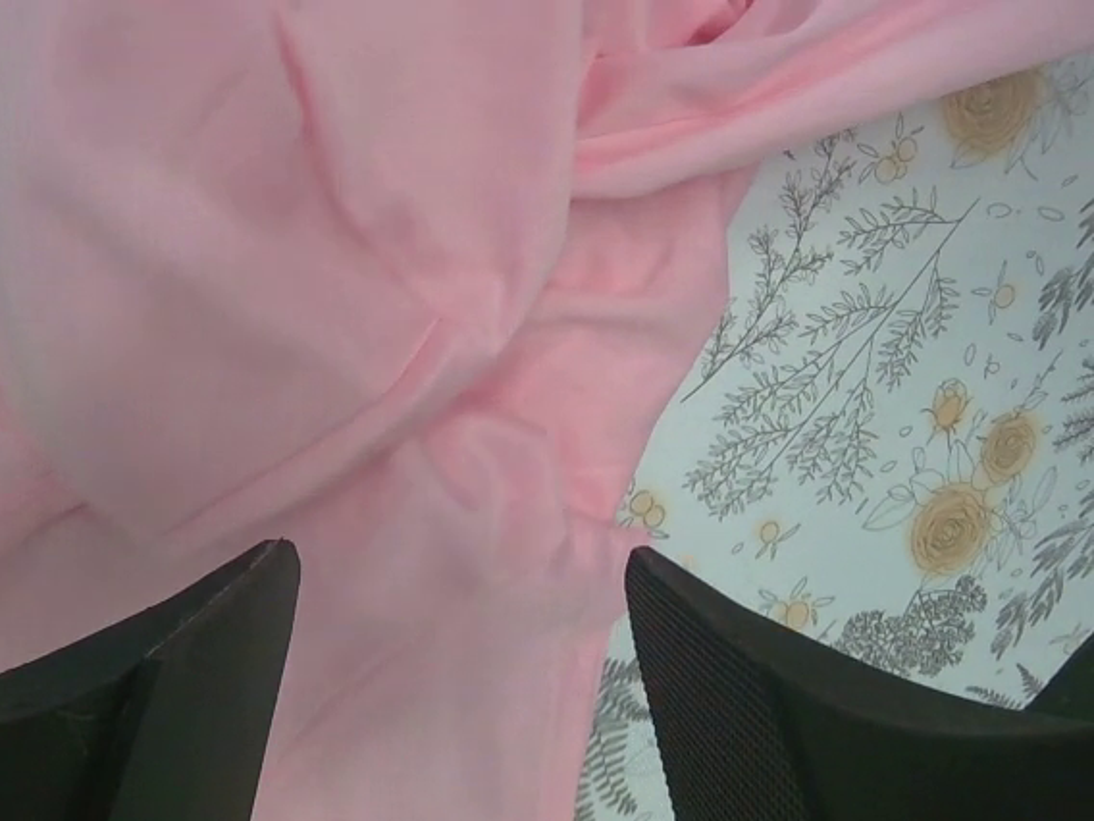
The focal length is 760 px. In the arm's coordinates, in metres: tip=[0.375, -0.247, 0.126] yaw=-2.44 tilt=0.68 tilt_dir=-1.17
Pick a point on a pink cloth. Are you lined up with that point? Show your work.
Pink cloth: pixel (347, 278)
Where the gripper would land if lowered vertically: (386, 457)
Gap right in the image: about -0.011 m
Gap up in the image: about 0.055 m
Image right, in the arm's axes = (cos(yaw), sin(yaw)) = (cos(-2.44), sin(-2.44)) = (-0.764, -0.645)
Image up, in the arm's axes = (-sin(yaw), cos(yaw)) = (0.645, -0.764)
Move = gap right * image right + gap up * image up = -0.011 * (-0.764, -0.645) + 0.055 * (0.645, -0.764) = (0.044, -0.035) m
Goal = tip + move = (0.375, -0.247) + (0.044, -0.035) = (0.419, -0.282) m
Distance to move = sqrt(0.044^2 + (-0.035)^2) = 0.056 m
Lined up (within 0.02 m)? 0.056 >= 0.02, so no
